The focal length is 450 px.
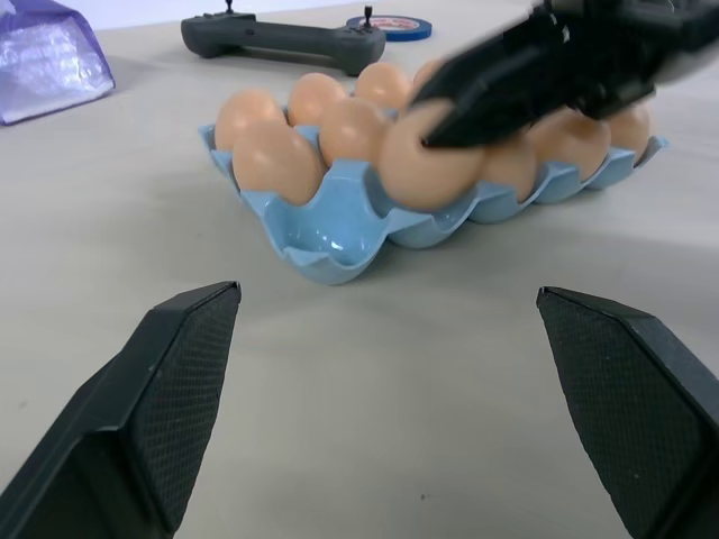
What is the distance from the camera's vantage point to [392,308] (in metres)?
0.20

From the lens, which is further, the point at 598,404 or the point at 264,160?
the point at 264,160

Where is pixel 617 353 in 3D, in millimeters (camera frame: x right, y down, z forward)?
(43, 14, 74)

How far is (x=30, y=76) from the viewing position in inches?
13.73

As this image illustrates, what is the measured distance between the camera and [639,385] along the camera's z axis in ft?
0.22

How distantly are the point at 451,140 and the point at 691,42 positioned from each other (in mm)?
91

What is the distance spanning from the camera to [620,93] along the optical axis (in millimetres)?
188

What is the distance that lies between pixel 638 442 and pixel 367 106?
0.633 feet

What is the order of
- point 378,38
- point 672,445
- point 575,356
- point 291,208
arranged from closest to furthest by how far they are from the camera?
point 672,445, point 575,356, point 291,208, point 378,38

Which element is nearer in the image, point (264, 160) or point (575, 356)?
point (575, 356)

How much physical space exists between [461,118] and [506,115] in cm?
2.0

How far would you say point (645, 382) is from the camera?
67 millimetres

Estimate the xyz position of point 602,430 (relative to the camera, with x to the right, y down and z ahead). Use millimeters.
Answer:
(42, 28, 76)

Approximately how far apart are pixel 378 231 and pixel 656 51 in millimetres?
128

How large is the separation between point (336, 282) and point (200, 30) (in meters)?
0.41

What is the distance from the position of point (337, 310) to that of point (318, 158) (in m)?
0.07

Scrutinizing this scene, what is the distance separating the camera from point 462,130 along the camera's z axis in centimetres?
18.4

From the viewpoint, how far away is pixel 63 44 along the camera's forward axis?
1.172 feet

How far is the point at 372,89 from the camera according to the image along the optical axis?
26.7 cm

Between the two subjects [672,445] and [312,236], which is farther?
[312,236]

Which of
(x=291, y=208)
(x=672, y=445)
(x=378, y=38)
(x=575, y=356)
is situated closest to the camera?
(x=672, y=445)

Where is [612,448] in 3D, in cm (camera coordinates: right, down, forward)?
(4.2, 2.9, 7.3)

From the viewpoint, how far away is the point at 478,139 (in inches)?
7.37
